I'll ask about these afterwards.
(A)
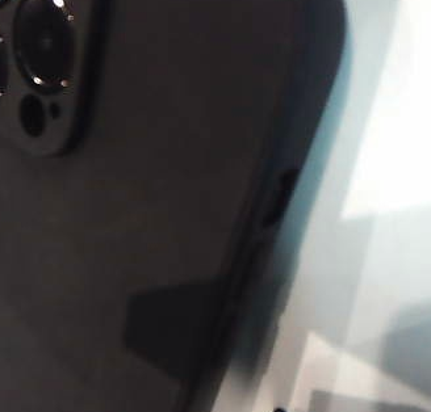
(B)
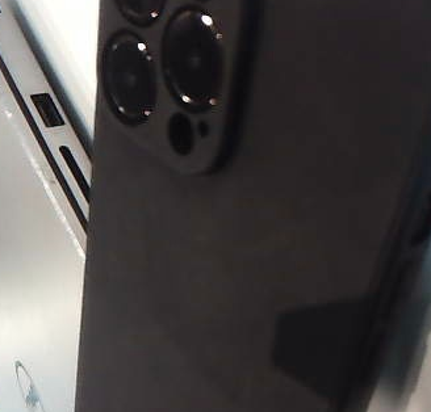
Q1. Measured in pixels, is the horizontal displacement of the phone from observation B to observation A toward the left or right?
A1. Left.

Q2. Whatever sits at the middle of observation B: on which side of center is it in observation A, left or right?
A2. Left.

